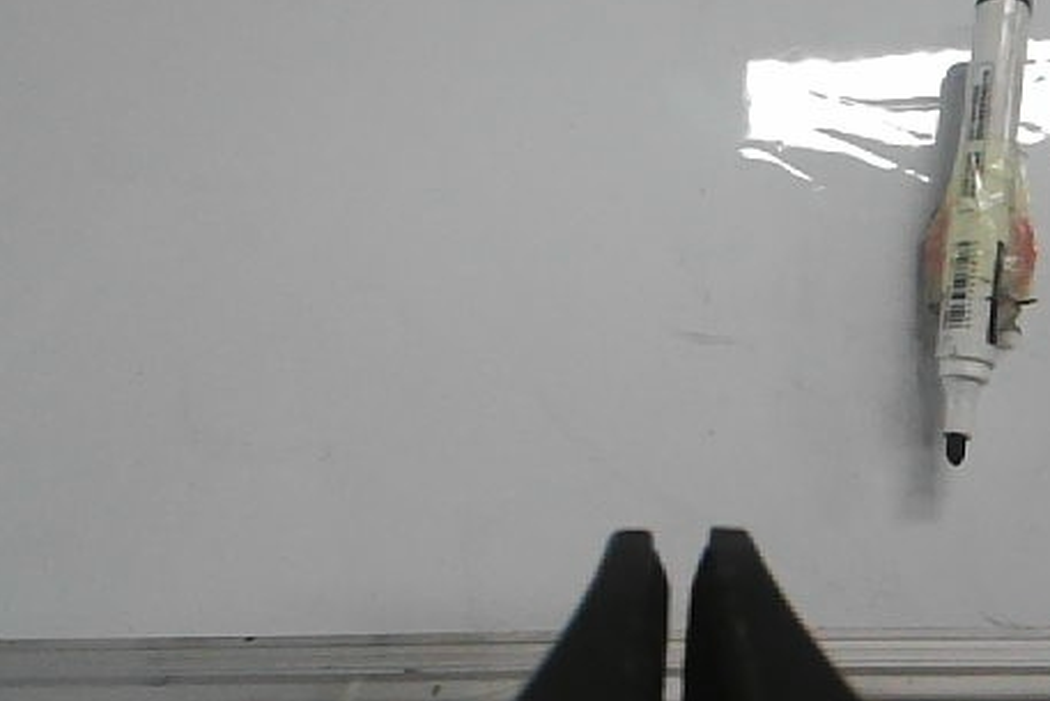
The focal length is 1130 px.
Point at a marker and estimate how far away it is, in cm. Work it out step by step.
Position in the image: (979, 224)
Edges: (947, 219), (1025, 219)
Size in pixels = 1025 - 947 = 78 px
True size: about 2.2 cm
Distance = focal length * true size / size in pixels = 1130 * 2.2 / 78 = 31.9 cm
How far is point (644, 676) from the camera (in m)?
0.085
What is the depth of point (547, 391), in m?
0.305
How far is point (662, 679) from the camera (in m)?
0.083
